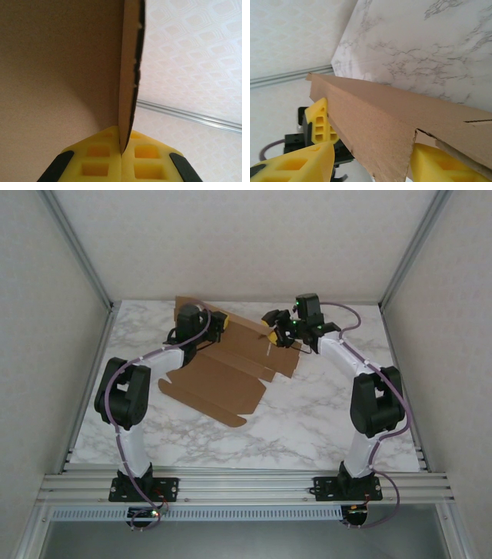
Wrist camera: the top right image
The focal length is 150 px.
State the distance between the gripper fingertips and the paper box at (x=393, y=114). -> Estimated at 0.03 meters.
